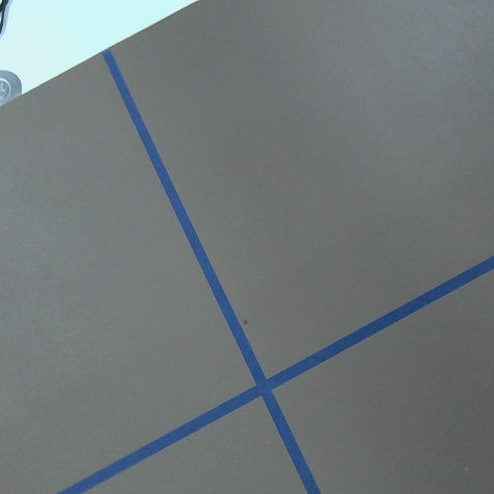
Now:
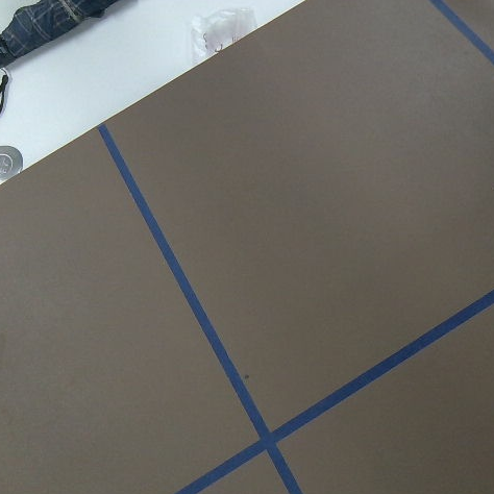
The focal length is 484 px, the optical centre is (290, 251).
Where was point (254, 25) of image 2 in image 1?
out of view
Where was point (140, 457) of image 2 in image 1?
[133, 394]
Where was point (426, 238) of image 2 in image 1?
[440, 192]
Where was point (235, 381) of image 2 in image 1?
[233, 326]
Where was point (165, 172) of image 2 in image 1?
[171, 106]
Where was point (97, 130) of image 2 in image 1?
[102, 56]
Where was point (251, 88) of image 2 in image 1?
[267, 22]
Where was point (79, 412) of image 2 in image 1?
[73, 346]
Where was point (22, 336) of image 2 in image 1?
[16, 266]
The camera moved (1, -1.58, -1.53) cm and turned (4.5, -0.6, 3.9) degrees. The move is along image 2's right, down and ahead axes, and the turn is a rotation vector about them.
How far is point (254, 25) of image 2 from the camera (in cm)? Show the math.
Match in image 1: out of view, so can't triangulate
Estimated depth: about 71.4 cm
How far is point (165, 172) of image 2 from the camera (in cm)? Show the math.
Match in image 1: (171, 106)
Lens distortion: small
Without the rotation = (171, 106) rotated by (-4.5, 0.6, -3.9) degrees = (171, 155)
Shift in y = 155 - 172 = -17 px
Pixels from centre = 155 - 251 = -96 px
Depth = (focal length * move down - pixels from centre * move ahead) / shift = (484 * (-1.58) - (-96) * (-1.53)) / (-17) = (-764.72 - 146.88) / (-17) = -911.6 / (-17) = 53.6 cm
